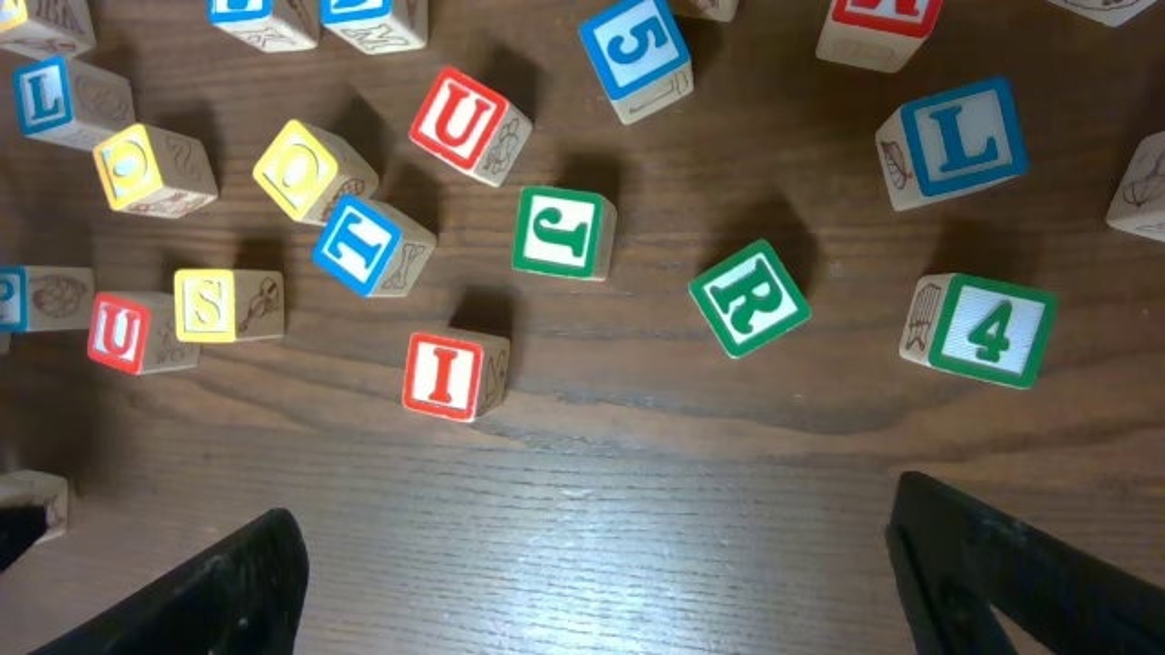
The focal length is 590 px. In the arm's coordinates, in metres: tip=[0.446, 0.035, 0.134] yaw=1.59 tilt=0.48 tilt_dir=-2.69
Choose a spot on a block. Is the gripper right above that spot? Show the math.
Block: pixel (952, 151)
Spot straight below the gripper: (655, 416)
Gap right in the picture ≈ 0.093 m
Gap up in the picture ≈ 0.088 m
Picture right, in the arm's axes = (cos(yaw), sin(yaw)) = (cos(1.59), sin(1.59)) = (-0.019, 1.000)
Picture up, in the arm's axes = (-sin(yaw), cos(yaw)) = (-1.000, -0.019)
Move = gap right * picture right + gap up * picture up = 0.093 * (-0.019, 1.000) + 0.088 * (-1.000, -0.019) = (-0.090, 0.091) m
Goal = tip + move = (0.446, 0.035) + (-0.090, 0.091) = (0.356, 0.126) m
Distance to move = sqrt((-0.090)^2 + 0.091^2) = 0.128 m
Lined up (within 0.02 m)? 0.128 >= 0.02, so no
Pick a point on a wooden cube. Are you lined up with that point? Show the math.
Wooden cube: pixel (980, 319)
Spot straight below the gripper: (655, 416)
Gap right in the picture ≈ 0.101 m
Gap up in the picture ≈ 0.037 m
Picture right, in the arm's axes = (cos(yaw), sin(yaw)) = (cos(1.59), sin(1.59)) = (-0.019, 1.000)
Picture up, in the arm's axes = (-sin(yaw), cos(yaw)) = (-1.000, -0.019)
Move = gap right * picture right + gap up * picture up = 0.101 * (-0.019, 1.000) + 0.037 * (-1.000, -0.019) = (-0.039, 0.100) m
Goal = tip + move = (0.446, 0.035) + (-0.039, 0.100) = (0.407, 0.135) m
Distance to move = sqrt((-0.039)^2 + 0.100^2) = 0.107 m
Lined up (within 0.02 m)? 0.107 >= 0.02, so no
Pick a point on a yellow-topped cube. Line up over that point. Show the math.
Yellow-topped cube: pixel (228, 301)
Spot straight below the gripper: (655, 416)
Gap right in the picture ≈ -0.171 m
Gap up in the picture ≈ 0.045 m
Picture right, in the arm's axes = (cos(yaw), sin(yaw)) = (cos(1.59), sin(1.59)) = (-0.019, 1.000)
Picture up, in the arm's axes = (-sin(yaw), cos(yaw)) = (-1.000, -0.019)
Move = gap right * picture right + gap up * picture up = -0.171 * (-0.019, 1.000) + 0.045 * (-1.000, -0.019) = (-0.042, -0.172) m
Goal = tip + move = (0.446, 0.035) + (-0.042, -0.172) = (0.404, -0.137) m
Distance to move = sqrt((-0.042)^2 + (-0.172)^2) = 0.177 m
Lined up to begin with (within 0.02 m)? 0.177 >= 0.02, so no
